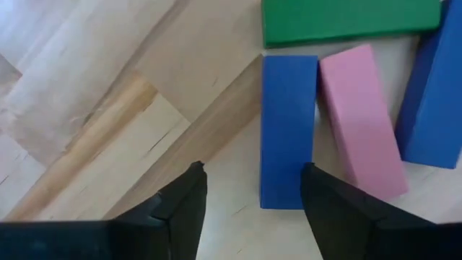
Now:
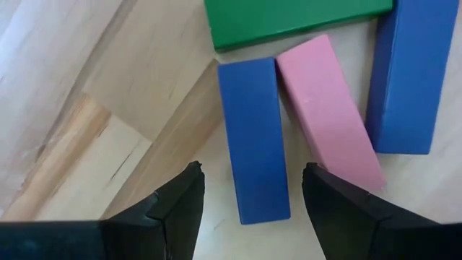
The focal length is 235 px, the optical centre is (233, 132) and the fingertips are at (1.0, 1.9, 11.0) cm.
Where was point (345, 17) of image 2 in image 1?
[389, 30]
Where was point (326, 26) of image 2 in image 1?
[370, 37]
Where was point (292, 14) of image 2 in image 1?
[342, 22]
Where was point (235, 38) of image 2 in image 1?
[285, 37]
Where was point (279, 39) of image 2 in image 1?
[324, 44]
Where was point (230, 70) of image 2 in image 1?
[276, 61]
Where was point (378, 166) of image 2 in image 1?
[404, 174]
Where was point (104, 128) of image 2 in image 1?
[149, 104]
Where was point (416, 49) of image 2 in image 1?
[456, 69]
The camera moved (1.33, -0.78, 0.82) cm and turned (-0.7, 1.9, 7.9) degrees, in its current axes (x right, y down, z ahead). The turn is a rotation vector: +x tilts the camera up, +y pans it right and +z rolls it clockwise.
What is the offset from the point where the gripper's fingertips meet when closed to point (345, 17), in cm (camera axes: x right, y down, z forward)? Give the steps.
In image 1: (389, 30)
Lens distortion: small, but the parallax is too slight for a reliable depth
Estimated depth ~ 9.4 cm
Right of the camera = (x - centre x) * depth / focal length = (345 - 233) * 9.4 / 235 = 4.5 cm
Down from the camera = (y - centre y) * depth / focal length = (17 - 132) * 9.4 / 235 = -4.6 cm
Offset = (right, down, depth) - fingertips = (4.5, -4.6, 9.4) - (1.0, 1.9, 11.0) = (3.5, -6.5, -1.6) cm
Would the fingertips close on that exact spot? no
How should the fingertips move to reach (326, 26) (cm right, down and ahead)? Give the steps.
In image 1: (370, 37)
Lens distortion: small
Without the rotation = (370, 37) rotated by (0.7, -1.9, -7.9) degrees = (346, 18)
Disparity in x = 346 - 326 = 20 px
Pixels from centre = 346 - 233 = 113 px
Depth = (focal length * move right - pixels from centre * move ahead) / disparity = (235 * 1.33 - 113 * 0.82) / 20 = (312.55 - 92.66) / 20 = 219.89 / 20 = 11.0 cm
Right of the camera = (x - centre x) * depth / focal length = (326 - 233) * 11.0 / 235 = 4.4 cm
Down from the camera = (y - centre y) * depth / focal length = (26 - 132) * 11.0 / 235 = -5.0 cm
Offset = (right, down, depth) - fingertips = (4.4, -5.0, 11.0) - (1.0, 1.9, 11.0) = (3.4, -6.9, 0.0) cm
Would the fingertips close on that exact spot? no
